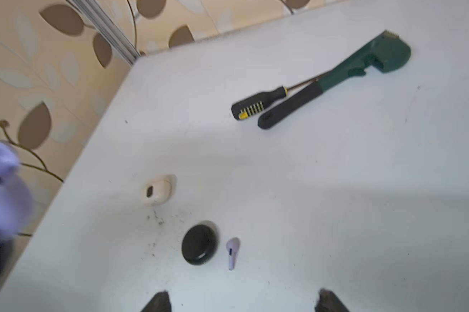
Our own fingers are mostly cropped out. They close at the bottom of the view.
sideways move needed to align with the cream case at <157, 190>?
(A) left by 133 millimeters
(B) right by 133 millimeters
(A) left by 133 millimeters
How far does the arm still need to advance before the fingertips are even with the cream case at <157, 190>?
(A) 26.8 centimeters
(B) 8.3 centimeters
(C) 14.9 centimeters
(A) 26.8 centimeters
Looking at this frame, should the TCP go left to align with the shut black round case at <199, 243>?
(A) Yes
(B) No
(A) Yes
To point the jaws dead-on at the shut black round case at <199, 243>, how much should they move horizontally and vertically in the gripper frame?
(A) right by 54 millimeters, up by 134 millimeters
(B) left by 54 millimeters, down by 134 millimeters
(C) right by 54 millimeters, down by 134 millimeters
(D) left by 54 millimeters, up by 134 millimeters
(B) left by 54 millimeters, down by 134 millimeters
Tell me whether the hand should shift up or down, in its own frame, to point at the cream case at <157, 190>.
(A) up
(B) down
(B) down
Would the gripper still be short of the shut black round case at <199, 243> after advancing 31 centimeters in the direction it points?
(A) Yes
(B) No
(B) No
